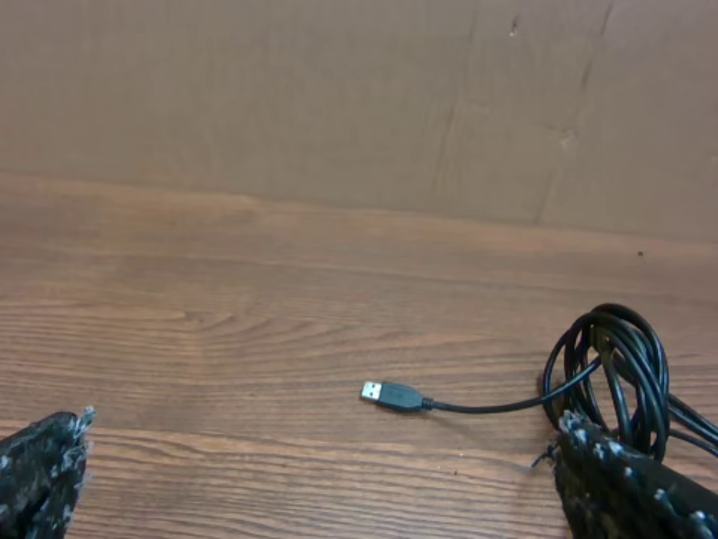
Which is more close to camera, the cardboard wall at (222, 90) or point (187, 297)?
Point (187, 297) is the nearer one.
does point (346, 387) sit closer to the lens than point (471, 205) does
True or false?
true
Tell me if point (344, 75) is beyond 700 millimeters from the camera. True or false?
false
For this image, determine the depth of point (144, 442). Measure in millimeters. A rough figure will do.
Approximately 278 millimeters.
